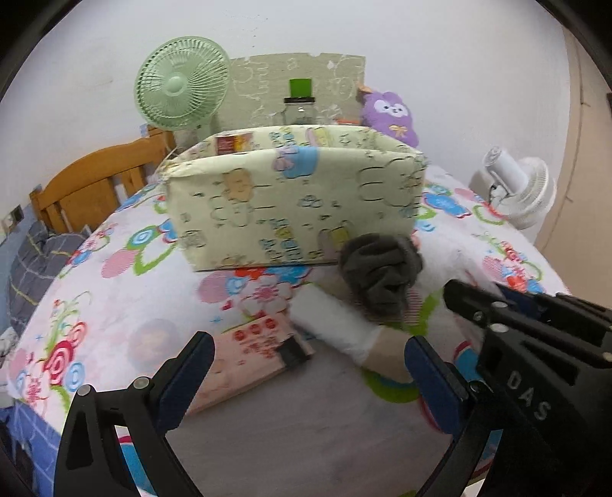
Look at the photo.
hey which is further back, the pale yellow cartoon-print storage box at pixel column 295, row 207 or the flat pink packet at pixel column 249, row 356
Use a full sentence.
Between the pale yellow cartoon-print storage box at pixel column 295, row 207 and the flat pink packet at pixel column 249, row 356, the greater distance from the camera belongs to the pale yellow cartoon-print storage box.

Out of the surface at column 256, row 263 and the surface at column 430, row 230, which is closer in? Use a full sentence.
In the depth comparison of the surface at column 256, row 263 and the surface at column 430, row 230, the closer one is the surface at column 256, row 263.

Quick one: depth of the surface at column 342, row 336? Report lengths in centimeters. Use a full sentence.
The distance from the camera to the surface at column 342, row 336 is 13 cm.

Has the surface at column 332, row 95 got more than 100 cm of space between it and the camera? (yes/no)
no

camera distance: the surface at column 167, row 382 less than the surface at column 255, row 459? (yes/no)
yes

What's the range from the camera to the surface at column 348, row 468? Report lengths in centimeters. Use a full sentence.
The image puts the surface at column 348, row 468 at a depth of 8 cm.

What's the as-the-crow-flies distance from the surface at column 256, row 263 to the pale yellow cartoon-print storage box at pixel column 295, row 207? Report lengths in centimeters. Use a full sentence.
As the crow flies, the surface at column 256, row 263 to the pale yellow cartoon-print storage box at pixel column 295, row 207 is 6 cm.

